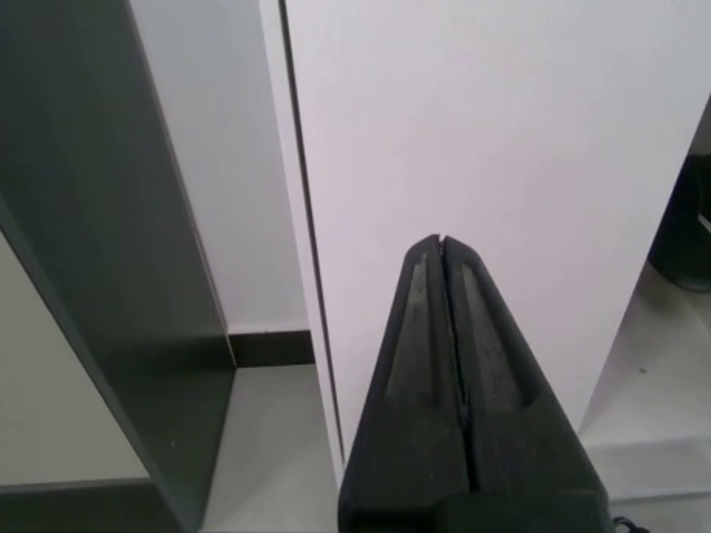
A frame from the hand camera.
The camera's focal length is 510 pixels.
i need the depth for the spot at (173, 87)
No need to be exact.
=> 54cm, roughly.
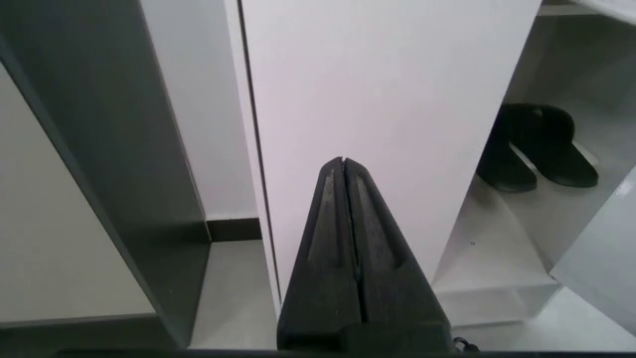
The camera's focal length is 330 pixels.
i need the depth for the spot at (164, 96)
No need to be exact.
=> 54cm, roughly.
